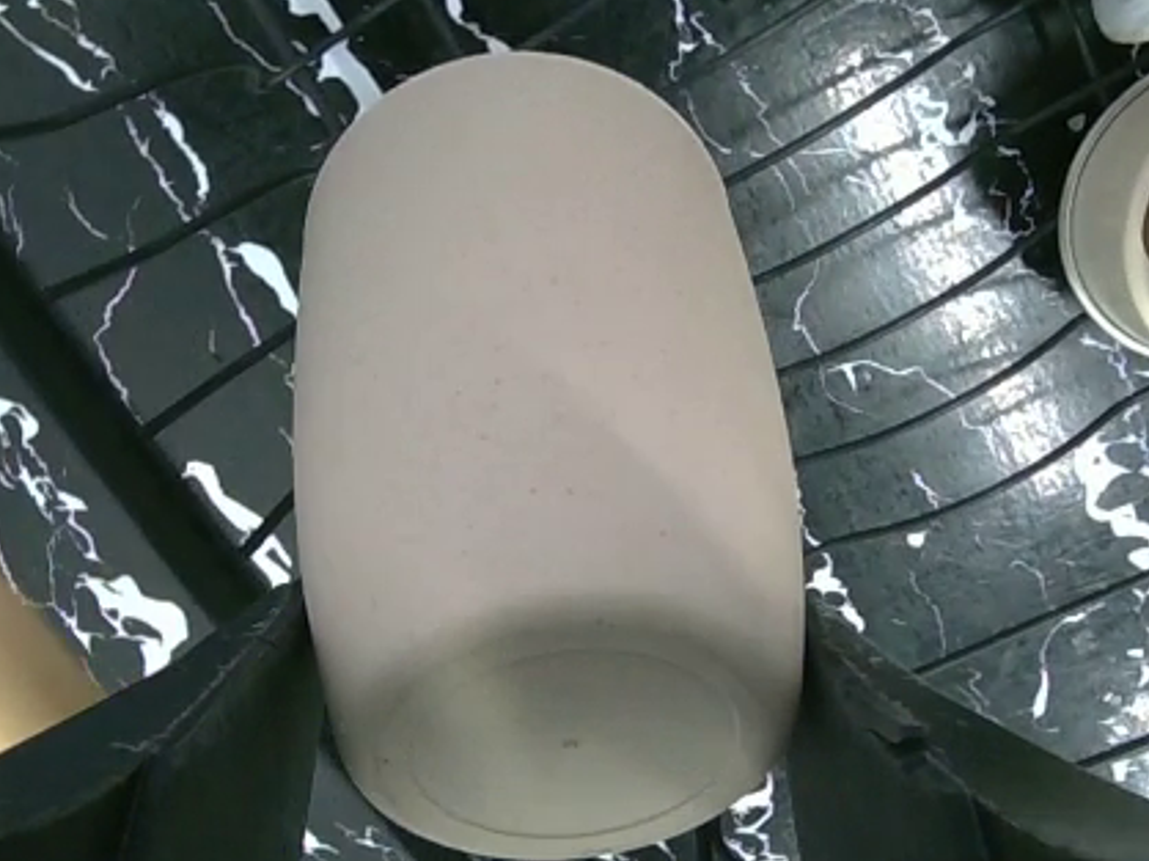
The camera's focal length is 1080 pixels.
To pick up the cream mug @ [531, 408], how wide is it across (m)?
0.059 m
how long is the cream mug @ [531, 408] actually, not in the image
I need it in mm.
106 mm
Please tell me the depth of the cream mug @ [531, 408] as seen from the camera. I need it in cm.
11.5 cm
